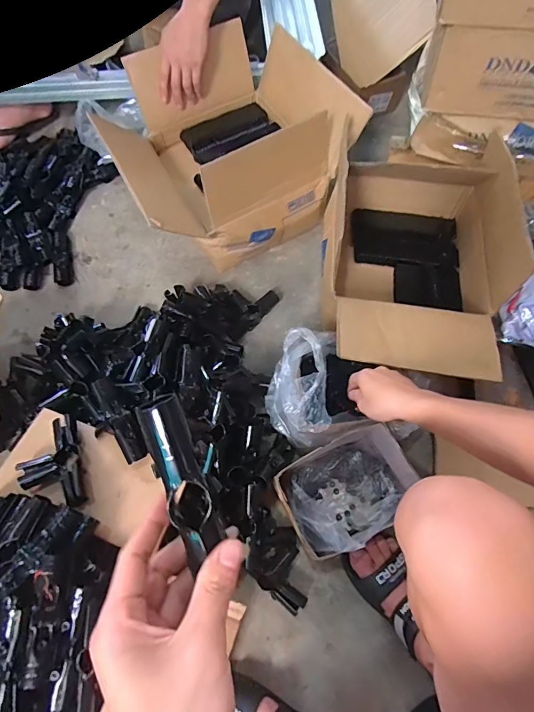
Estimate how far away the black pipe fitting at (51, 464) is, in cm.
58.9
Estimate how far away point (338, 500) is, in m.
0.627
